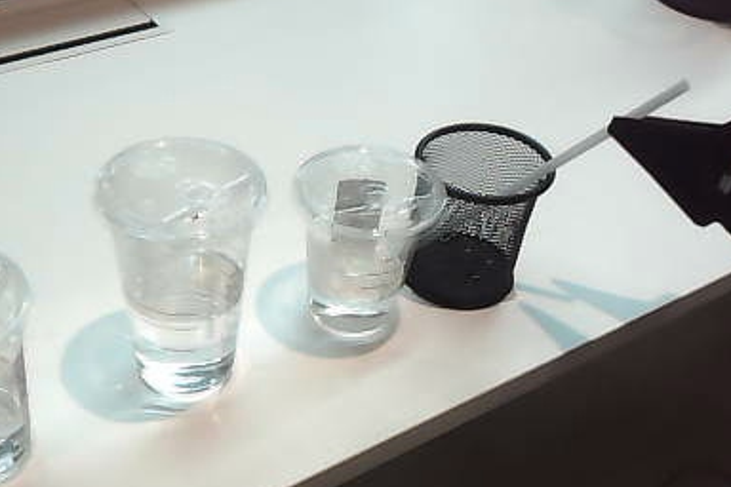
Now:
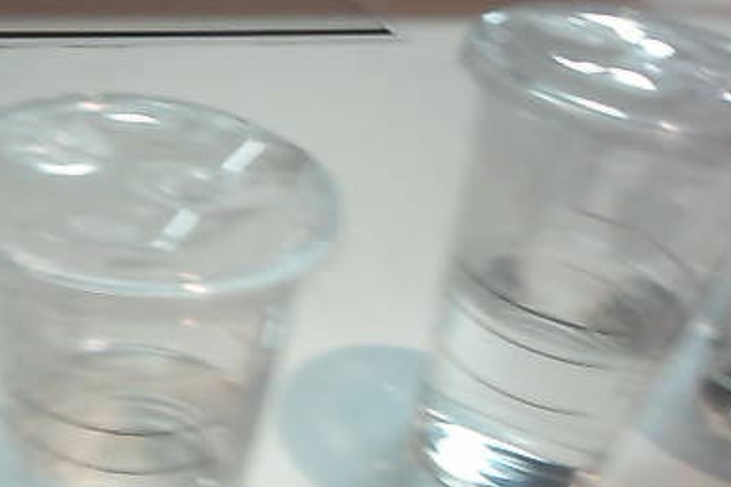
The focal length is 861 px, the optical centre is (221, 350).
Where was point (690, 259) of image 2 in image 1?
[205, 278]
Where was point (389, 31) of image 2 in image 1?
[155, 23]
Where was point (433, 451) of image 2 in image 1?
[142, 374]
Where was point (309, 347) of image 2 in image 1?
[81, 319]
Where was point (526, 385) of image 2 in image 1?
[162, 341]
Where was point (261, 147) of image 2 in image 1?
out of view
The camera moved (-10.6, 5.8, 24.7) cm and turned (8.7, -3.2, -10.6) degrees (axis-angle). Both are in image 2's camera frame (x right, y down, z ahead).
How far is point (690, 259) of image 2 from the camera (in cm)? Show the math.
Same point in image 1: (205, 278)
Lens distortion: small
With the camera's turn undone = (205, 278) rotated by (-8.7, 3.2, 10.6) degrees = (254, 411)
Parallax in x = 254 - 690 = -436 px
Pixels from centre = 254 - 221 = 33 px
Depth = (focal length * move right - pixels from centre * move ahead) / parallax = (861 * (-10.6) - 33 * 24.7) / (-436) = (-9126.6 - 815.1) / (-436) = -9941.7 / (-436) = 22.8 cm
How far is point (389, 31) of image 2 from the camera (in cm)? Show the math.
Same point in image 1: (155, 23)
Lens distortion: small
With the camera's turn undone = (155, 23) rotated by (-8.7, 3.2, 10.6) degrees = (252, 163)
Parallax in x = 252 - 389 = -137 px
Pixels from centre = 252 - 221 = 31 px
Depth = (focal length * move right - pixels from centre * move ahead) / parallax = (861 * (-10.6) - 31 * 24.7) / (-137) = (-9126.6 - 765.7) / (-137) = -9892.3 / (-137) = 72.2 cm
